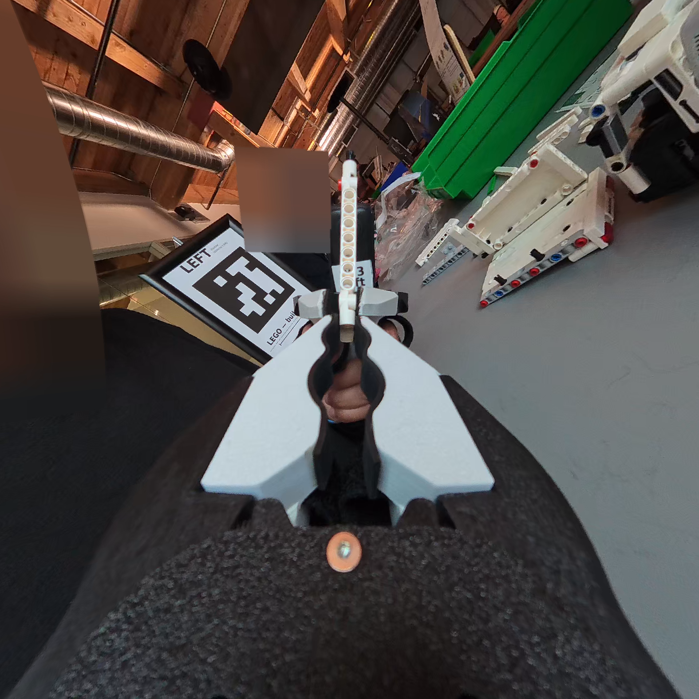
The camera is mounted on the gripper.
Of point column 326, row 284 and point column 413, row 220, nearest the camera position is point column 413, row 220.
In the depth comparison of point column 415, row 150 and point column 204, row 330, the closer one is point column 204, row 330.
Between point column 79, row 157 and point column 492, row 234, the one that lies farther from the camera is point column 79, row 157.
Measured from the camera, point column 116, row 289 is 3.34 m away.
Measured point to point, point column 415, row 150 and point column 492, row 234 are 3.63 m apart.
